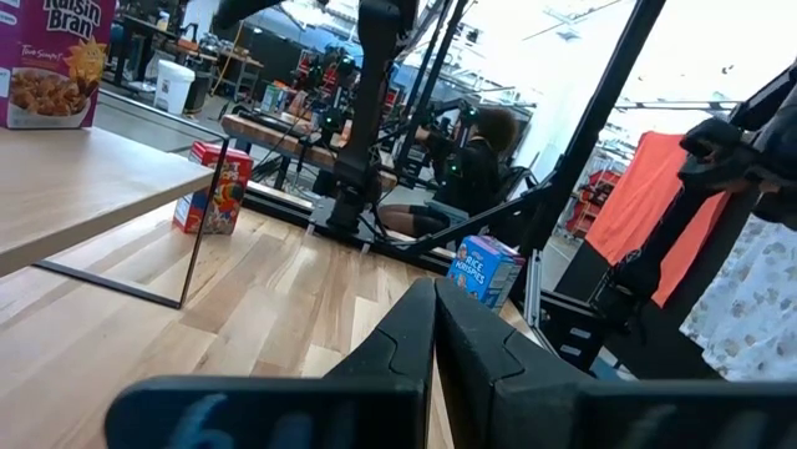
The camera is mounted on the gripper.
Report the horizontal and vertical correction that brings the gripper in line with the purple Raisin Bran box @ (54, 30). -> 25.0 centimetres to the left; 8.9 centimetres up
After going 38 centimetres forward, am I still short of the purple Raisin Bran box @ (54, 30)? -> No
